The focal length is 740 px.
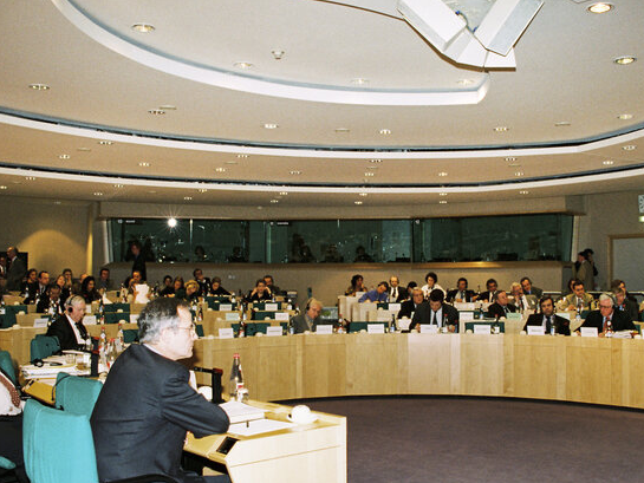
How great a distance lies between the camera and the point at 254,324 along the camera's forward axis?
9.37 metres

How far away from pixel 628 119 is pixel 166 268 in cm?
1319

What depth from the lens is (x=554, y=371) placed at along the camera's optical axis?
9.31 meters

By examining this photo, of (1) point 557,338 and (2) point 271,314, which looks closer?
(1) point 557,338

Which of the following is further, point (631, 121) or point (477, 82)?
point (631, 121)

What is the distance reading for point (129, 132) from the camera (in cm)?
1134

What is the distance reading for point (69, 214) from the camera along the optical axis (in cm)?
1940

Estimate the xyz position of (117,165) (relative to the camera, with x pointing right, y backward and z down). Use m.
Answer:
(-3.80, -13.94, -1.40)

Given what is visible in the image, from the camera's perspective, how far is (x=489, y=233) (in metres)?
19.4

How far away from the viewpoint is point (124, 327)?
9837 millimetres

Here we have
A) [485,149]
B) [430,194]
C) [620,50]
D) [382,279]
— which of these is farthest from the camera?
[382,279]

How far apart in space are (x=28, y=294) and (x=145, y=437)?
1199cm

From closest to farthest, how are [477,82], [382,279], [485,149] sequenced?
[477,82] → [485,149] → [382,279]

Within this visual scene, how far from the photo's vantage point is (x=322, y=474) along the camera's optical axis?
3.85 m

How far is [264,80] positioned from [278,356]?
3.35 m

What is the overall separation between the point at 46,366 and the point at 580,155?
980 centimetres

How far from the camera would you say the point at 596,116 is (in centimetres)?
1027

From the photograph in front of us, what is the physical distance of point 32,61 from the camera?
7530mm

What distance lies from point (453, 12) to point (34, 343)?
4644 mm

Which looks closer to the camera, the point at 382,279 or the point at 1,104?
the point at 1,104

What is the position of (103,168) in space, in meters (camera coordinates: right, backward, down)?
(-4.16, -14.27, -1.39)

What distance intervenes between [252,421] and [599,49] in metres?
5.15

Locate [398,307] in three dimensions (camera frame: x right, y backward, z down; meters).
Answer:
(1.41, -13.61, 1.22)
